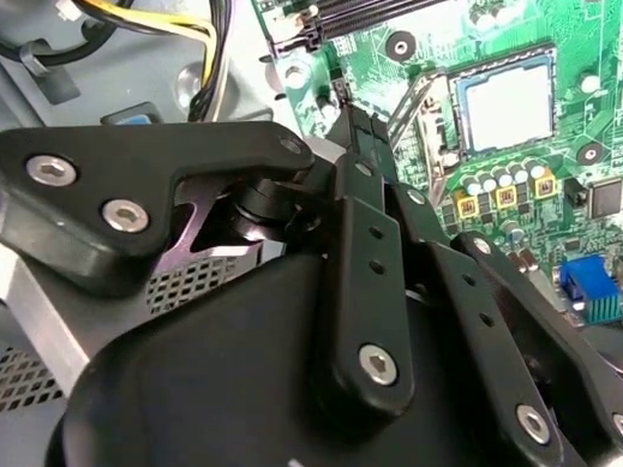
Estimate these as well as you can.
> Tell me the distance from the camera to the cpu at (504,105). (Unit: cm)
19.8 cm.
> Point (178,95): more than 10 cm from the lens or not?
Yes.
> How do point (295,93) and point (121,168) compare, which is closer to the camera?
Point (121,168).
